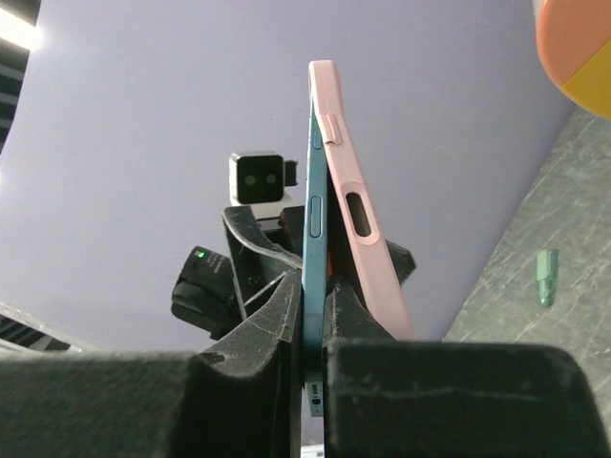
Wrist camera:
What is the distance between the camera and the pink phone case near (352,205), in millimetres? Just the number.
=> 132
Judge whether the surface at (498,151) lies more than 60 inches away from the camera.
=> no
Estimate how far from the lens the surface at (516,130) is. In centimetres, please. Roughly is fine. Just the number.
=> 69
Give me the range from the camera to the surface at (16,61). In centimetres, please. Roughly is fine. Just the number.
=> 282
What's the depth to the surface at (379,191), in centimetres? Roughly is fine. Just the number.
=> 72
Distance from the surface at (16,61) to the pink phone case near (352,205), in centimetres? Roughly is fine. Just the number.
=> 346
